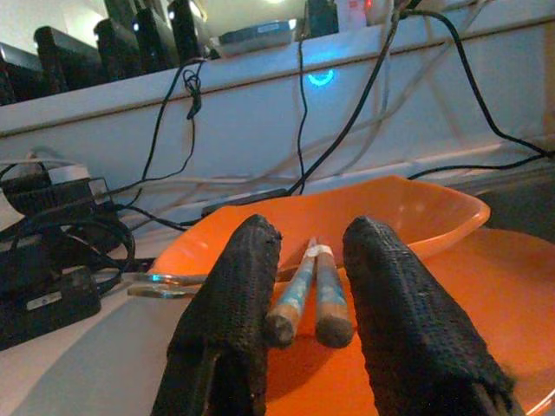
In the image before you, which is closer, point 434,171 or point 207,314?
point 207,314

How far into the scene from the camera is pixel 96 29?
1.809 feet

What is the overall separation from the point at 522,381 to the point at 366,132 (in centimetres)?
42.1

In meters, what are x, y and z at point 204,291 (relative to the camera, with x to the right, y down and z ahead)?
(-0.016, 0.017, 0.070)

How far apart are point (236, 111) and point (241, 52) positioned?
8.0cm

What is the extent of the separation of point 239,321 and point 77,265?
16.44 inches

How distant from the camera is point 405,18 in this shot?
47.1cm

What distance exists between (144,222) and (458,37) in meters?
0.492

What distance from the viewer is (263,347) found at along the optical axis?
0.064m

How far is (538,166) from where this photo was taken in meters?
0.489

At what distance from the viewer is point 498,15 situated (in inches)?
18.48

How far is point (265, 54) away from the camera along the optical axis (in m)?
0.484

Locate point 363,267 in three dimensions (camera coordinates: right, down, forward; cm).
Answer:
(1.9, 1.3, 8.1)

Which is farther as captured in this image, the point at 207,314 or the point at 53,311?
the point at 53,311

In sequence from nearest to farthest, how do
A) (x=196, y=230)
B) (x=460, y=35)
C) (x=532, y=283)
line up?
(x=532, y=283) < (x=196, y=230) < (x=460, y=35)

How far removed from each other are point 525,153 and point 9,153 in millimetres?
785

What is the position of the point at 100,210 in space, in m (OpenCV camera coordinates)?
(-0.254, 0.001, 0.484)

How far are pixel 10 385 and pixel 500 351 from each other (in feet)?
0.936

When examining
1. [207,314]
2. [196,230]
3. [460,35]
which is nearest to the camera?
[207,314]

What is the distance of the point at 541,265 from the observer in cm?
20.6

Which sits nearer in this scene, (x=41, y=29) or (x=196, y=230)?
(x=196, y=230)

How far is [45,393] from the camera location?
0.206 metres

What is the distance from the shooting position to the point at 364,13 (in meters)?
0.521
